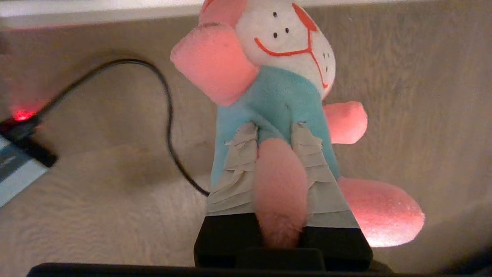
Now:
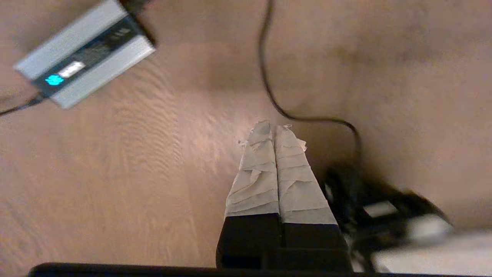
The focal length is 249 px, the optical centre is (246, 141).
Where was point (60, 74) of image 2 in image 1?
out of view
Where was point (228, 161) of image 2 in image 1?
[163, 251]
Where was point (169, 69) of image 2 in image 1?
[77, 178]
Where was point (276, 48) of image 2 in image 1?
[186, 140]
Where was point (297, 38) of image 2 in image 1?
[205, 127]
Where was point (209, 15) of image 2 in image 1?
[109, 123]
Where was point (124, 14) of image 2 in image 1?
[6, 144]
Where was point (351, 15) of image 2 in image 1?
hidden
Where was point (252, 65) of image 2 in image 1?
[165, 159]
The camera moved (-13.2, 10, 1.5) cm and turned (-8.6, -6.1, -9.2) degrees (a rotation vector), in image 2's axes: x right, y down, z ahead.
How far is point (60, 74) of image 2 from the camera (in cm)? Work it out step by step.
Same point in image 1: out of view, so can't triangulate
Estimated depth ≈ 45.5 cm
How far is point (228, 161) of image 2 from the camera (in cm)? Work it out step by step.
Same point in image 1: (163, 251)
Lens distortion: small
Corrected for the turn = (163, 251) rotated by (8.6, 6.1, 9.2) degrees = (182, 195)
Parallax in x = 182 − 228 = -46 px
Pixels from centre = 182 − 246 = -64 px
Depth = (focal length × move right − pixels from centre × move ahead) / parallax = (249 × (-13.2) − (-64) × 1.5) / (-46) = (-3286.8 − (-96)) / (-46) = -3190.8 / (-46) = 69.4 cm
